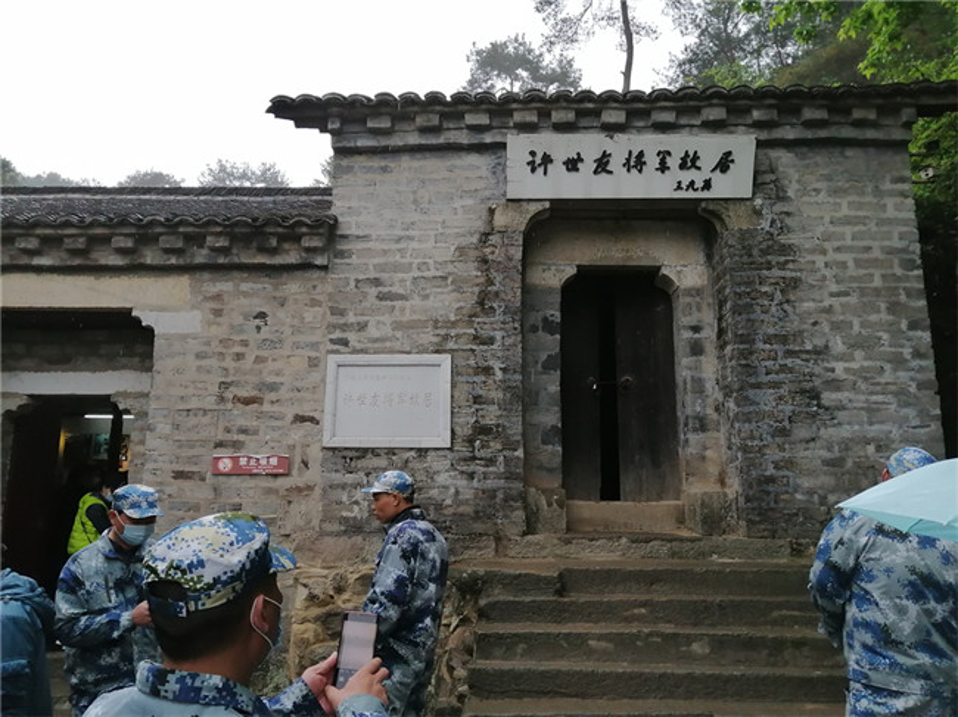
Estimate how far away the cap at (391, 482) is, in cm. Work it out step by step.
Opposite edges: (362, 489), (414, 492)
Physical span across the view ≈ 25.8 cm
Apparent span = √((414 - 362)² + (492 - 489)²) = 52 px
Focal length ≈ 720 px
Depth = focal length · physical span / apparent span = 720 · 25.8 / 52 = 357.2 cm
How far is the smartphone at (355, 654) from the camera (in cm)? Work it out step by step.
Opposite edges: (354, 610), (342, 687)
Physical span across the view ≈ 16.3 cm
Apparent span = √((354 - 342)² + (687 - 610)²) = 78 px
Depth = focal length · physical span / apparent span = 720 · 16.3 / 78 = 150.5 cm
